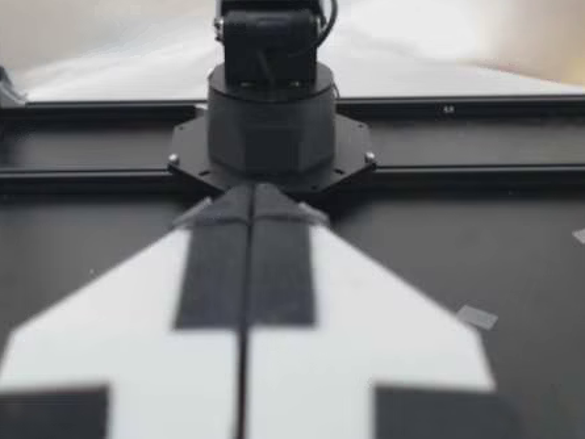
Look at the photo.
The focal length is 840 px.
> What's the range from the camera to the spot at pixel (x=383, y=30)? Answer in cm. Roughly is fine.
approximately 112 cm
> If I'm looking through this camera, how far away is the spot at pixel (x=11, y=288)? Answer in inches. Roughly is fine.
approximately 26 in
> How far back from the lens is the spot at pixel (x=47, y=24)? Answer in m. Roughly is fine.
approximately 0.99 m
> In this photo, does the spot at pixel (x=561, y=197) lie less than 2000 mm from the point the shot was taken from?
yes
